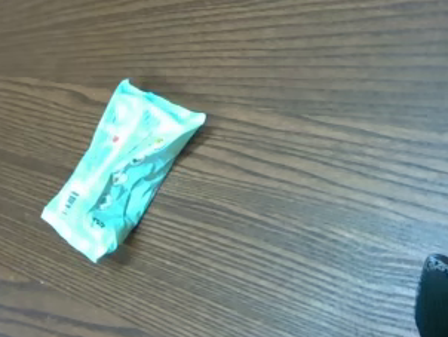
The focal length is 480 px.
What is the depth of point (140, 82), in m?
0.397
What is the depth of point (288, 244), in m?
0.294
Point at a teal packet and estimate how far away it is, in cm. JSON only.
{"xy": [95, 210], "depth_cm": 32.4}
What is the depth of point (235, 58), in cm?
36.2
